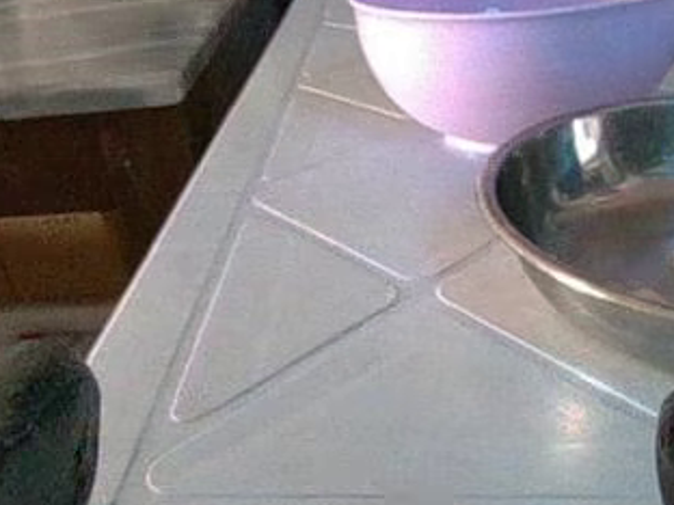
Query: Quick one: the surface at (x=454, y=128) nearer the lens than the surface at (x=392, y=322)? Answer yes or no.
Result: no
Query: Say the depth of the surface at (x=491, y=70). No need to be exact.
Result: 33 cm
Query: I want to know how far the surface at (x=214, y=419) is from the camera. No need to be exact.
Result: 22 cm
Query: how far is it the surface at (x=454, y=128) to the surface at (x=491, y=70)
No need to be exact.
Result: 4 cm
Query: Next: the surface at (x=424, y=270) or the surface at (x=292, y=376), which is closer to the camera?
Result: the surface at (x=292, y=376)
Query: Say the depth of the surface at (x=11, y=89). No need to be exact.
Result: 56 cm
Query: Estimate the distance that separates the surface at (x=392, y=322) and the surface at (x=214, y=419). No need to be exact.
Result: 6 cm
